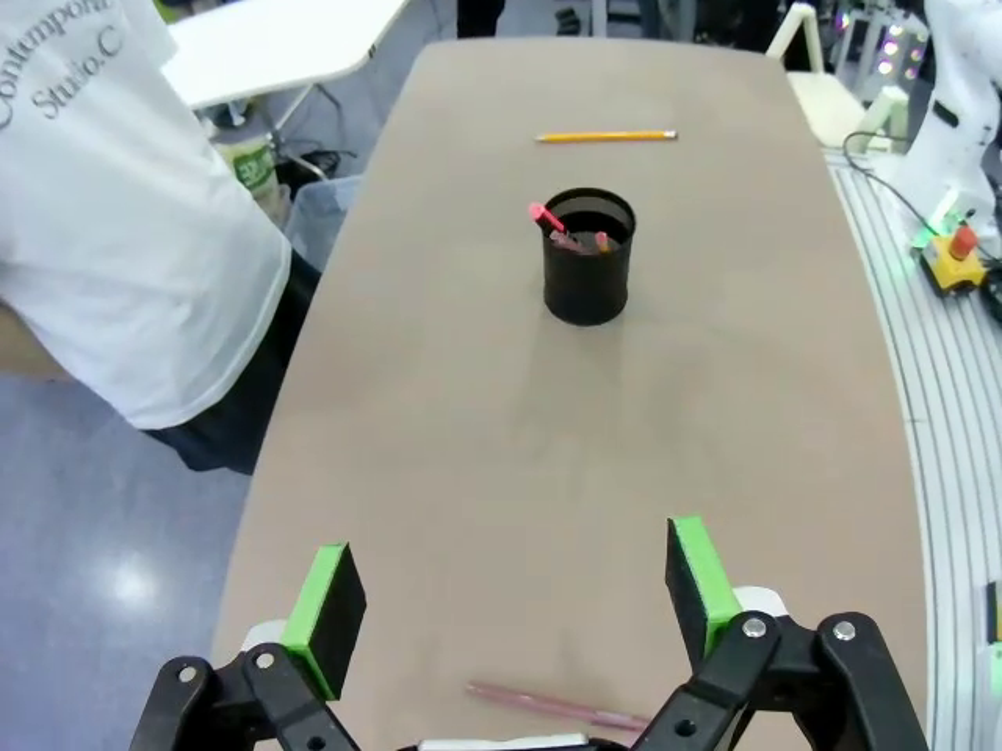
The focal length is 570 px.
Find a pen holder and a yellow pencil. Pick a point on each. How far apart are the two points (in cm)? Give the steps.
Pen holder: at (583, 282), depth ~ 47.7 cm
Yellow pencil: at (623, 133), depth ~ 66.3 cm
Offset across the image ~ 24.8 cm
Depth offset = 66.3 - 47.7 = 18.6 cm
Distance = sqrt(offset across the image**2 + depth offset**2) = sqrt(24.8**2 + 18.6**2) = 31.0 cm
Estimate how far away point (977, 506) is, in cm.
51.6
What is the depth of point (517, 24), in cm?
273.3
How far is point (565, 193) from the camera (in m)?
0.485
